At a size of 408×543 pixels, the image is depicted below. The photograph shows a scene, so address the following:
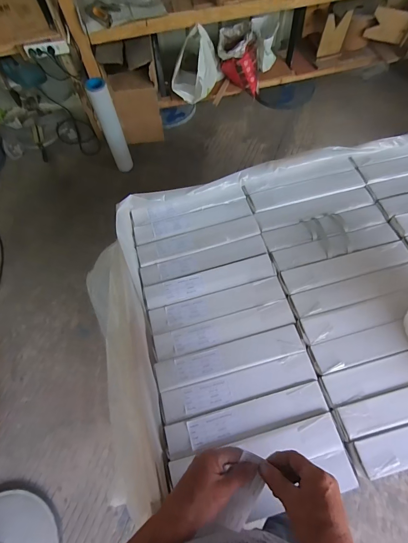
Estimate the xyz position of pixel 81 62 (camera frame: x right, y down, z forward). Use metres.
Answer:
(-0.682, -1.163, 1.607)

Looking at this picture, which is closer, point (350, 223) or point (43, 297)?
point (350, 223)

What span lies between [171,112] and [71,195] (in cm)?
92.8

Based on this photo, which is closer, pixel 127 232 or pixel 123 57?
pixel 127 232

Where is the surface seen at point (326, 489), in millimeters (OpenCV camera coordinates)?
(137, 245, 324)

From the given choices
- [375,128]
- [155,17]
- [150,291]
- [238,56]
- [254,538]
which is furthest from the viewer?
[375,128]

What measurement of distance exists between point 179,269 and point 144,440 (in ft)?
1.194

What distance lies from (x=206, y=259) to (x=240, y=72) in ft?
5.519

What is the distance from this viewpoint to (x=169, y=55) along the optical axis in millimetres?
2099

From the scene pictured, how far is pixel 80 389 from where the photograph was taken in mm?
1351

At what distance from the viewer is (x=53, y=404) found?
4.383 ft

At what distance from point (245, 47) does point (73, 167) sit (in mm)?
1321

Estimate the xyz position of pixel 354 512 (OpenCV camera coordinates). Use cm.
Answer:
(57.3, 91.8, 110.0)

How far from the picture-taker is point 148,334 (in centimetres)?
63.4

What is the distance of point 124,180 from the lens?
1923mm

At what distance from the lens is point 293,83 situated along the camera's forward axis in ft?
6.848

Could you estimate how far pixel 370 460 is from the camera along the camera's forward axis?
0.512m

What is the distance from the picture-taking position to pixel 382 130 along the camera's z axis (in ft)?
6.562

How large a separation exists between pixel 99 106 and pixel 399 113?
80.20 inches

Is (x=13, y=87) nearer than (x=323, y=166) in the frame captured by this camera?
No

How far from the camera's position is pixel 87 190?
1.853 metres

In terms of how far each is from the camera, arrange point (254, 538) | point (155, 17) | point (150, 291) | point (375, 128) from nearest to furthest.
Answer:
point (254, 538) → point (150, 291) → point (155, 17) → point (375, 128)

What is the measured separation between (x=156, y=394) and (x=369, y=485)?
3.614 ft
